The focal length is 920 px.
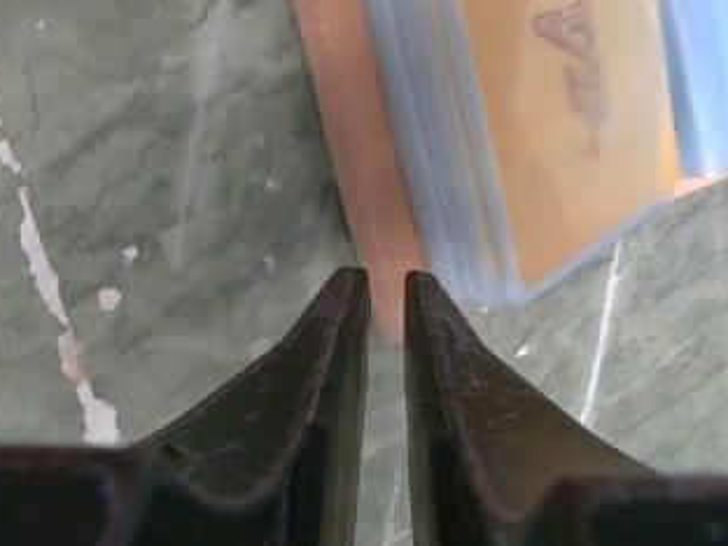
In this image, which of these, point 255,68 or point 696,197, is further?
point 696,197

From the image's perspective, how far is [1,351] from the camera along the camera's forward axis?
0.16 meters

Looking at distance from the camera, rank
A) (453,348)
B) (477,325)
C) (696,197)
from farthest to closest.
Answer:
(696,197), (477,325), (453,348)

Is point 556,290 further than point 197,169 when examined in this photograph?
Yes

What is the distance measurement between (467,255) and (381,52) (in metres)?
0.04

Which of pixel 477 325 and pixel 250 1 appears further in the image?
pixel 477 325

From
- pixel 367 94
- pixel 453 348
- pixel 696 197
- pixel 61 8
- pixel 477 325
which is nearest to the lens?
pixel 453 348

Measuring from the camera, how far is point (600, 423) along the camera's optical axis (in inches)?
9.16

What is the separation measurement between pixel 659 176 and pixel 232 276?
0.09m

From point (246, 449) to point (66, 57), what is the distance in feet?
0.31

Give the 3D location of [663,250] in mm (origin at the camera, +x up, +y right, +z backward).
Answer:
(6, 75, -225)

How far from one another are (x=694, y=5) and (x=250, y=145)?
102 millimetres

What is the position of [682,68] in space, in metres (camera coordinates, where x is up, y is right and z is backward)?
(0.046, 0.071, -0.198)

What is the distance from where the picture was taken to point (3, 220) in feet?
0.51

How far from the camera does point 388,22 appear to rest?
0.524 ft

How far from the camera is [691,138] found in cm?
20.5

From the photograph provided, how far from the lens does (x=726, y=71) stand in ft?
0.65

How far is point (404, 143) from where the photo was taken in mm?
171

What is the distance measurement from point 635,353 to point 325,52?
4.64 inches

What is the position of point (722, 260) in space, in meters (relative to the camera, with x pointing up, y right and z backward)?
(0.003, 0.093, -0.236)

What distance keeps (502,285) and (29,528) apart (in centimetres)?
14.5

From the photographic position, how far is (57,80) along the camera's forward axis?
0.495ft

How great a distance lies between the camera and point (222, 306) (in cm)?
17.7
